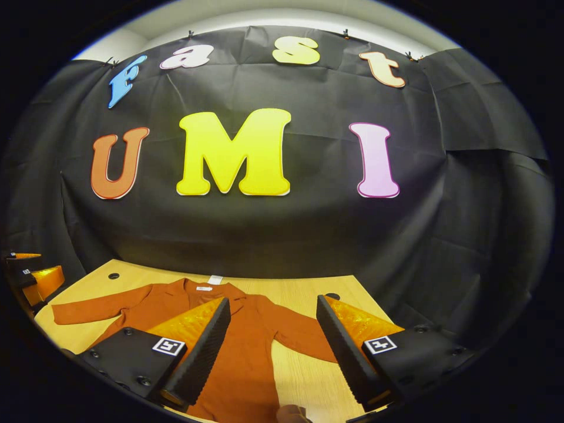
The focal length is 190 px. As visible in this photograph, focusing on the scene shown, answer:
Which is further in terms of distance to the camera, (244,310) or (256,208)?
(256,208)

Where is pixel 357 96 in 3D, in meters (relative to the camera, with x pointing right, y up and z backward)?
(0.314, 0.537, -0.595)

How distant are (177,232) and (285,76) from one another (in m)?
0.782

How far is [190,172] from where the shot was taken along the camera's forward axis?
55.7 cm

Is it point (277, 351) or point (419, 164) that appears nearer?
point (277, 351)

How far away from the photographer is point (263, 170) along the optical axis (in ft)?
1.916

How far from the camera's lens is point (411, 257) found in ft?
2.251

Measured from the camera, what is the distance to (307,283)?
64.9 centimetres

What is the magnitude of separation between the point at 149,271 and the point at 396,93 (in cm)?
142.2

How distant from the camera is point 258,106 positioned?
564 millimetres

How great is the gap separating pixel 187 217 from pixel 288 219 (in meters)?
0.336

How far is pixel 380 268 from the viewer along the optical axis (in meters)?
0.695

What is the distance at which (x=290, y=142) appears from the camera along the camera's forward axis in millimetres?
586

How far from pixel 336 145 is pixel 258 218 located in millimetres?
391

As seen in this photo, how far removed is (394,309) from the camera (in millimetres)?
712

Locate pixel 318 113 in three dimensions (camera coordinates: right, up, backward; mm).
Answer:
(135, 402, -590)

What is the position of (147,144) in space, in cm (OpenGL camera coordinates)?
(-48.7, 28.3, -52.4)

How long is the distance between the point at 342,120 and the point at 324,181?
0.283m

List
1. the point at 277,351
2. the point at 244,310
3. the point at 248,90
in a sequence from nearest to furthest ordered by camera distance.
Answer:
the point at 277,351, the point at 244,310, the point at 248,90

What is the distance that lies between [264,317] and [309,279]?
0.924 ft

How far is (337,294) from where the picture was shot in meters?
0.577

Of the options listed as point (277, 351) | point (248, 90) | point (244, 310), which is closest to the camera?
point (277, 351)

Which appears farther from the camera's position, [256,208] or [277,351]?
[256,208]
